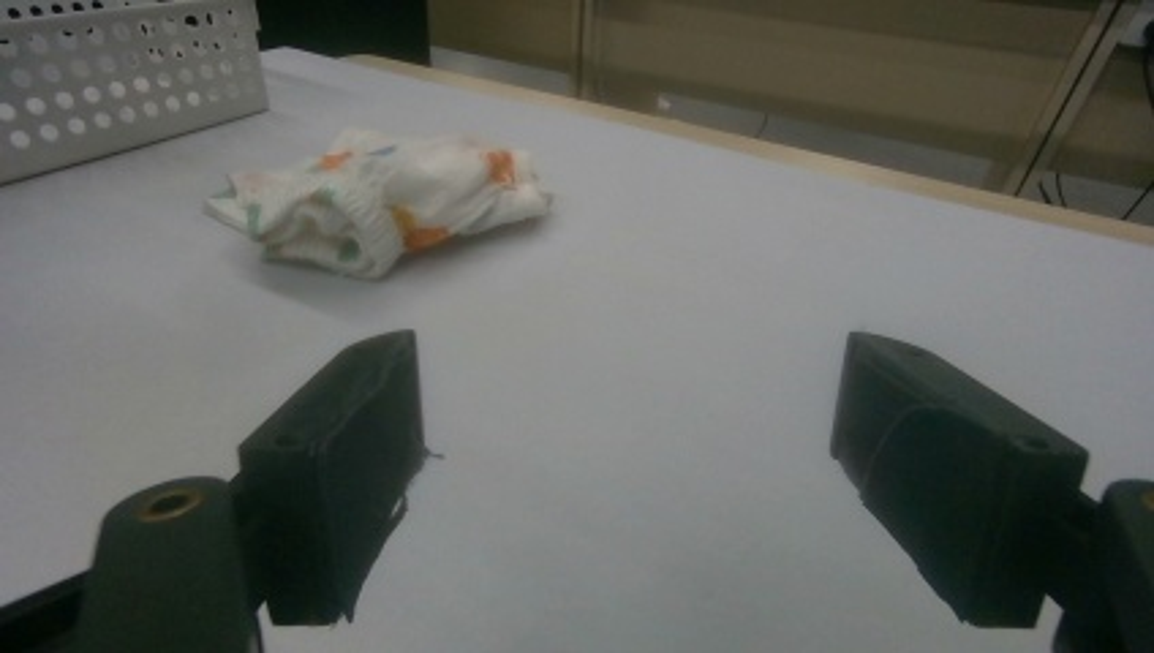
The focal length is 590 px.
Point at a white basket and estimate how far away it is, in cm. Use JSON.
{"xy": [126, 72], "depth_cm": 37.0}
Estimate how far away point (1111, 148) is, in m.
1.301
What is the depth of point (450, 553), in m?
0.174
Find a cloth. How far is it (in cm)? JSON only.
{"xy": [379, 199], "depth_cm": 27.4}
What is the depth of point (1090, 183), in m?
1.370
